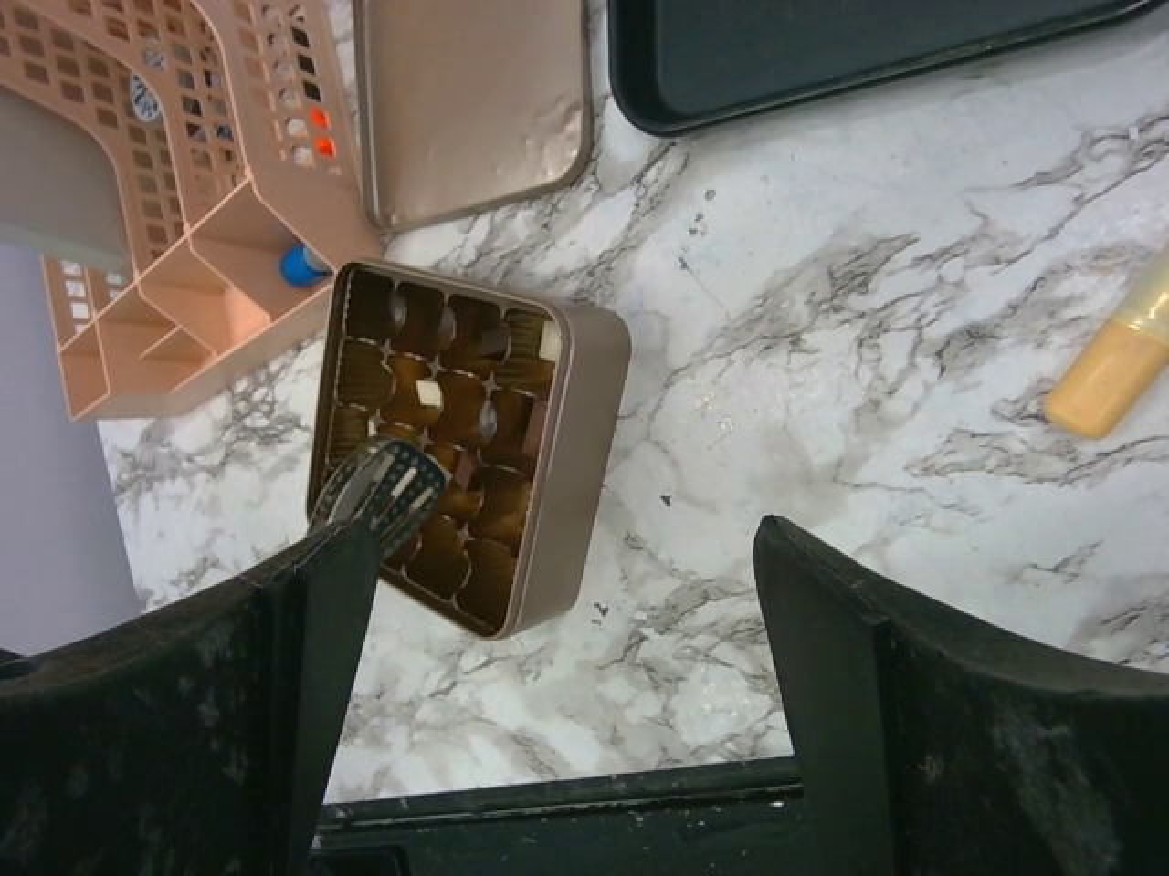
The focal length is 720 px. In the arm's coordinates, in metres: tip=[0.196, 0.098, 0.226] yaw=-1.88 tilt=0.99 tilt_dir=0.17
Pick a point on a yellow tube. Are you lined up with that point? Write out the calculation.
Yellow tube: pixel (1126, 354)
Where the gripper would land if lowered straight down: (856, 471)
Error right in the picture ≈ 0.100 m
Error up in the picture ≈ 0.045 m
Picture right, in the arm's axes = (cos(yaw), sin(yaw)) = (cos(-1.88), sin(-1.88)) = (-0.304, -0.953)
Picture up, in the arm's axes = (-sin(yaw), cos(yaw)) = (0.953, -0.304)
Move = error right × picture right + error up × picture up = 0.100 × (-0.304, -0.953) + 0.045 × (0.953, -0.304) = (0.012, -0.109) m
Target = tip + move = (0.196, 0.098) + (0.012, -0.109) = (0.208, -0.011) m
Distance to move = √(0.012² + (-0.109)²) = 0.110 m
Lined up (within 0.02 m)? 0.110 ≥ 0.02, so no
